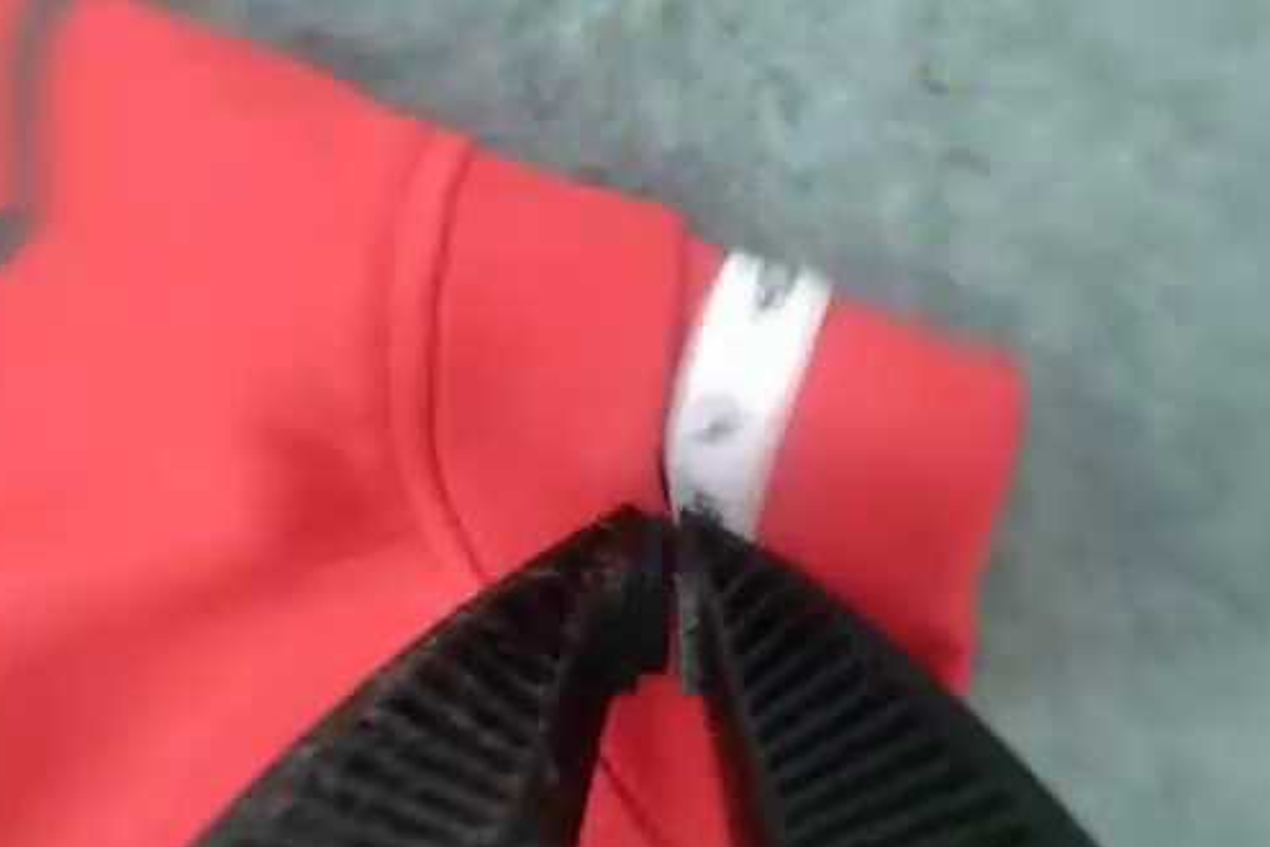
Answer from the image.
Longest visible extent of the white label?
Around 1.1 inches
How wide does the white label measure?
Around 0.5 inches
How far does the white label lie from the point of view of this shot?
Around 4.7 inches
